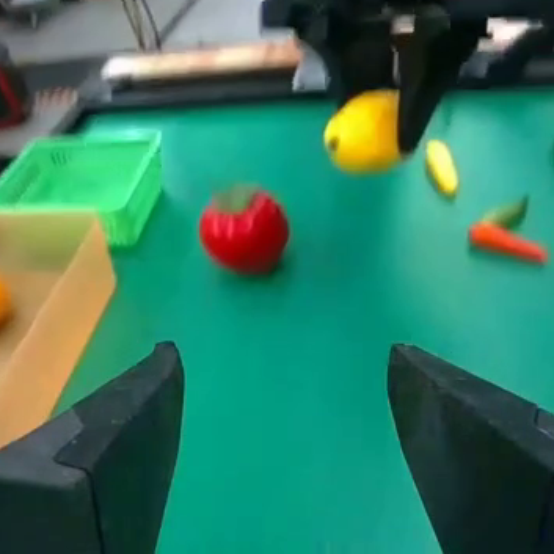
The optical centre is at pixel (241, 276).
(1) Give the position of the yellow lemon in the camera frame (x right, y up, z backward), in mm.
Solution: (71, 85, -302)
